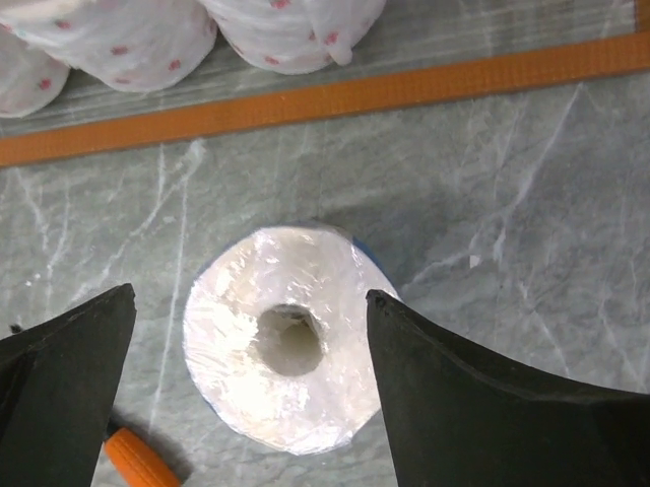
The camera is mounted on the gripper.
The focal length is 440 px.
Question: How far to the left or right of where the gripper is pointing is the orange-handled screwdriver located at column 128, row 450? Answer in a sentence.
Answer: The left/right displacement of the orange-handled screwdriver located at column 128, row 450 relative to the tool tip is 9.3 cm left.

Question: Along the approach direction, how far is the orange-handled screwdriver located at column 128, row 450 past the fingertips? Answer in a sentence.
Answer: For the fingertips to be even with the orange-handled screwdriver located at column 128, row 450, the arm must advance 0.7 cm.

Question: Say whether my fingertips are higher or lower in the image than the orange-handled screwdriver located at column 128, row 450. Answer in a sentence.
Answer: In the image, the fingertips appear higher than the orange-handled screwdriver located at column 128, row 450.

